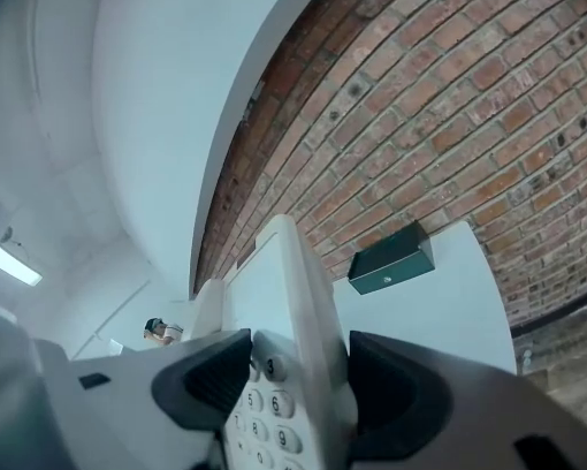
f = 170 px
the spot at (337, 303) vs the spot at (208, 114) depth delta	174 millimeters
the box at (390, 258) distance from the spot at (417, 138)	321 millimeters
the box at (390, 258) depth from viewpoint	434 millimeters
the spot at (208, 114) to the spot at (176, 137) straight line	225 millimeters
depth at the spot at (176, 137)	552 millimeters
distance camera to the spot at (434, 183)	383 millimeters
